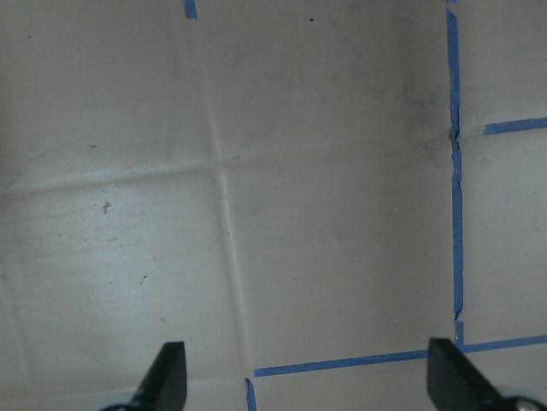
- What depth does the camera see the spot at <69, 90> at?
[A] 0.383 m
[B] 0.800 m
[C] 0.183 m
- [A] 0.383 m
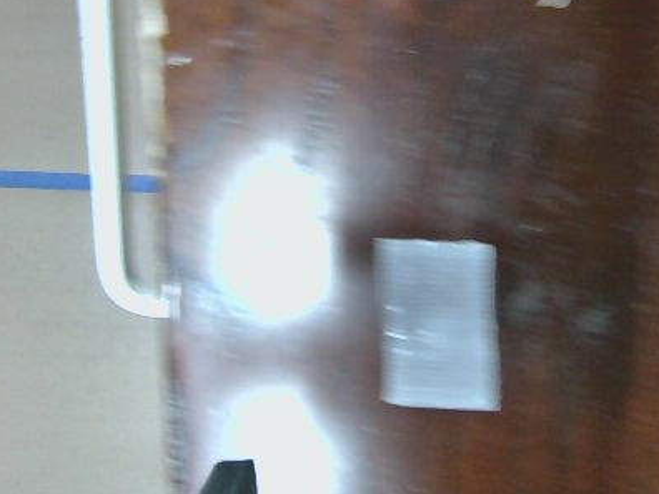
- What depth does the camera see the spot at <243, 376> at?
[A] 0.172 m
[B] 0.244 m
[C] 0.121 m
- [B] 0.244 m
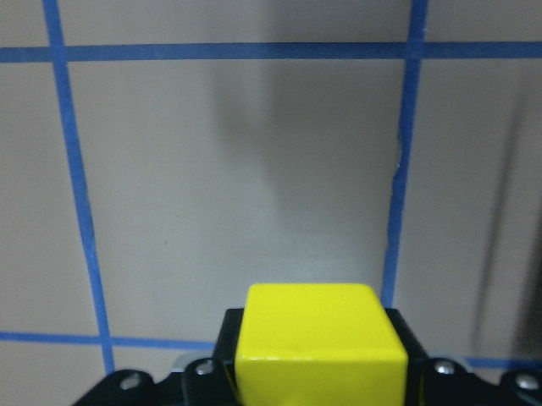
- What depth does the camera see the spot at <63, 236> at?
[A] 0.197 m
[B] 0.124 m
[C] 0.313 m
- [C] 0.313 m
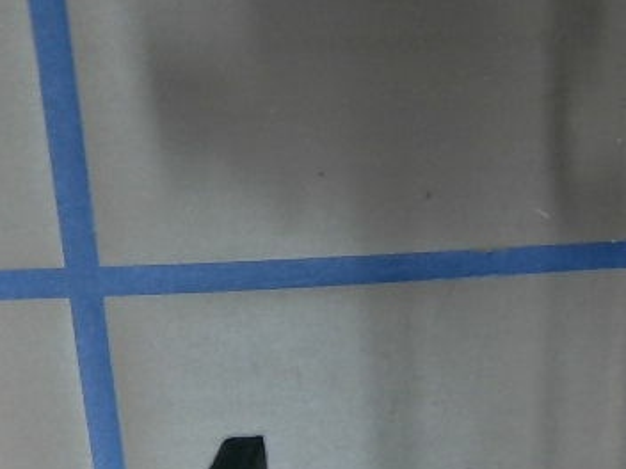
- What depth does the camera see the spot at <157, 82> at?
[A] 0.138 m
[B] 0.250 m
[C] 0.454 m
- [B] 0.250 m
